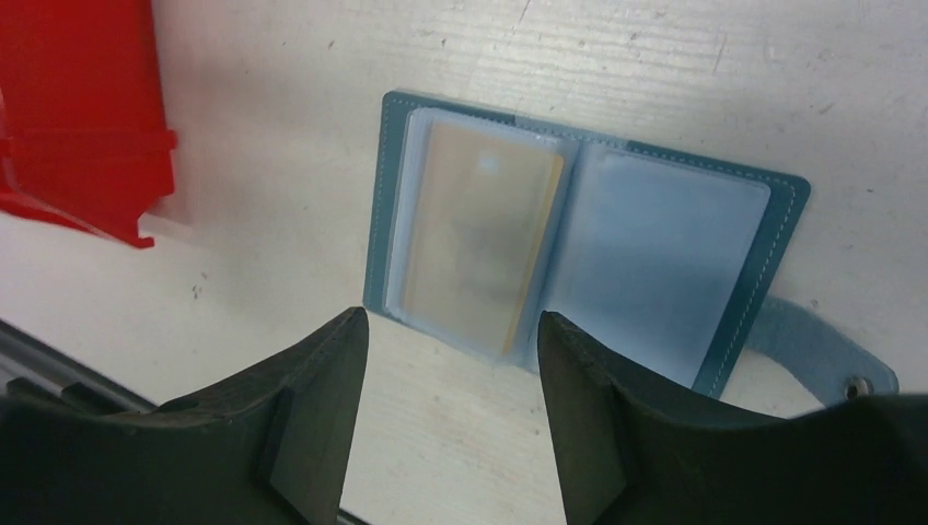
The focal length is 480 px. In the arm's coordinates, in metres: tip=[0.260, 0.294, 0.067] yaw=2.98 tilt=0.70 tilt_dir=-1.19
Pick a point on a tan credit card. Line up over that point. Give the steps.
Tan credit card: pixel (491, 177)
Spot straight below the gripper: (502, 273)
Error right in the picture ≈ -0.004 m
Error up in the picture ≈ 0.039 m
Picture right, in the arm's axes = (cos(yaw), sin(yaw)) = (cos(2.98), sin(2.98)) = (-0.987, 0.161)
Picture up, in the arm's axes = (-sin(yaw), cos(yaw)) = (-0.161, -0.987)
Move = error right · picture right + error up · picture up = -0.004 · (-0.987, 0.161) + 0.039 · (-0.161, -0.987) = (-0.002, -0.039) m
Goal = tip + move = (0.260, 0.294) + (-0.002, -0.039) = (0.258, 0.255) m
Distance to move = √((-0.002)² + (-0.039)²) = 0.039 m
Lined up to begin with (within 0.02 m)? 0.039 ≥ 0.02, so no
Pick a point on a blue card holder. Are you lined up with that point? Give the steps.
Blue card holder: pixel (540, 216)
Spot straight below the gripper: (502, 273)
Error right in the picture ≈ 0.014 m
Error up in the picture ≈ 0.026 m
Picture right, in the arm's axes = (cos(yaw), sin(yaw)) = (cos(2.98), sin(2.98)) = (-0.987, 0.161)
Picture up, in the arm's axes = (-sin(yaw), cos(yaw)) = (-0.161, -0.987)
Move = error right · picture right + error up · picture up = 0.014 · (-0.987, 0.161) + 0.026 · (-0.161, -0.987) = (-0.018, -0.023) m
Goal = tip + move = (0.260, 0.294) + (-0.018, -0.023) = (0.242, 0.271) m
Distance to move = √((-0.018)² + (-0.023)²) = 0.029 m
Lined up (within 0.02 m)? 0.029 ≥ 0.02, so no
